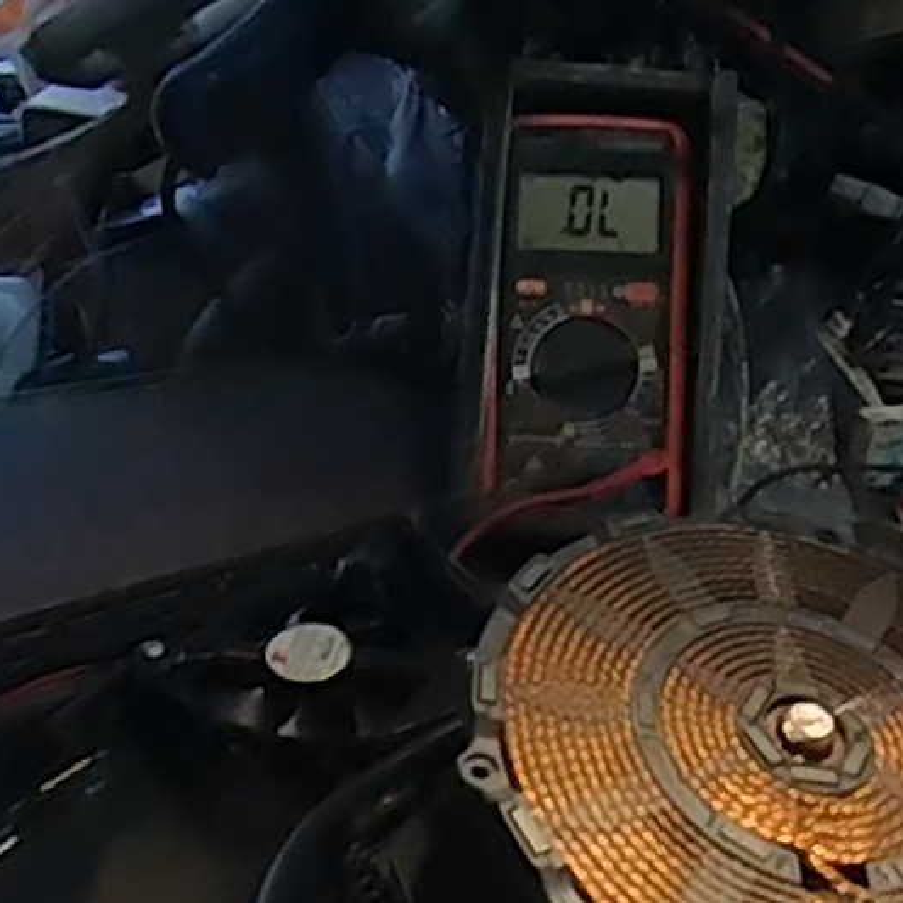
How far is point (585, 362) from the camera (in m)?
0.509
